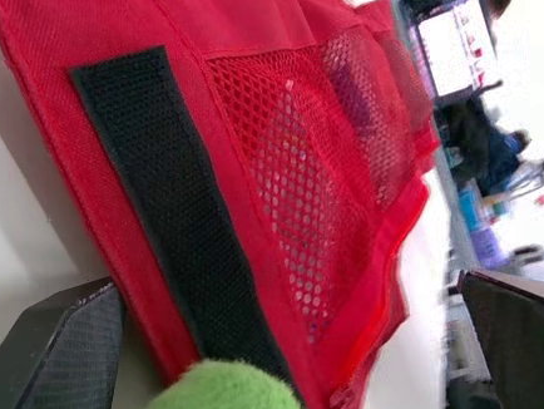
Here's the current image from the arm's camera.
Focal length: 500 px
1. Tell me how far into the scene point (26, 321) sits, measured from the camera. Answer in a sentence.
Point (26, 321) appears at a camera distance of 7.3 centimeters.
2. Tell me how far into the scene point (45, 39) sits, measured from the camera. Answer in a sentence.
Point (45, 39) appears at a camera distance of 8.9 centimeters.
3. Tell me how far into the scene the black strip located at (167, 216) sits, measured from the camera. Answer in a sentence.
The black strip located at (167, 216) appears at a camera distance of 10.1 centimeters.
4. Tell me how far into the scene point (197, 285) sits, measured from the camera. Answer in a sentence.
Point (197, 285) appears at a camera distance of 10.4 centimeters.
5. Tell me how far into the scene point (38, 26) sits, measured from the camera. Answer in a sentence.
Point (38, 26) appears at a camera distance of 8.8 centimeters.
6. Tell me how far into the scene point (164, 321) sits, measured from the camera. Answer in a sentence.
Point (164, 321) appears at a camera distance of 9.7 centimeters.
